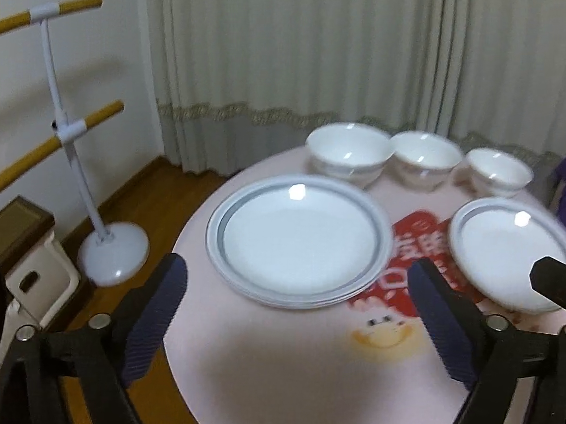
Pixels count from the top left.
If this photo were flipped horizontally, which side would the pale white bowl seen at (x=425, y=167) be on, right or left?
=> left
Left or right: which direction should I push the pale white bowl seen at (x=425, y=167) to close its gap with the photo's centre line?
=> left
